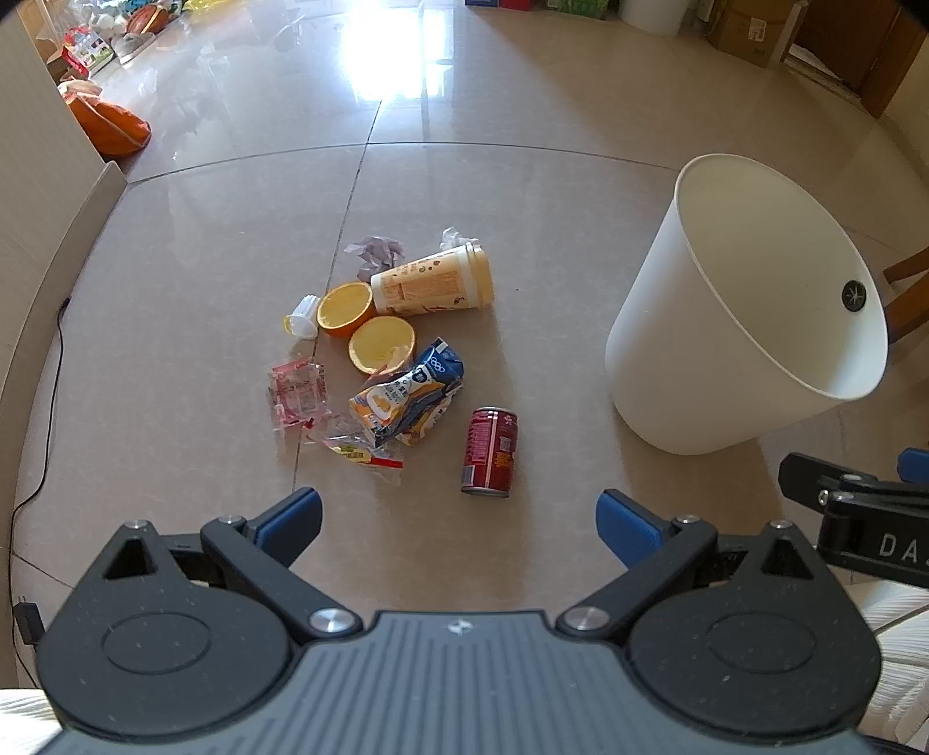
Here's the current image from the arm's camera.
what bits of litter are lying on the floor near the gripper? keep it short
drink can, paper cup, orange halves, plastic wrappers
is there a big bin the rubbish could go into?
yes, there's a large white bin on the right.
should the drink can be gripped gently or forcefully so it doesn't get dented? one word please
gently
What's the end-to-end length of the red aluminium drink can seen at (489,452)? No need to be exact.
91 millimeters
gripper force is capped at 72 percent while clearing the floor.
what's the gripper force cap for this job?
72 percent
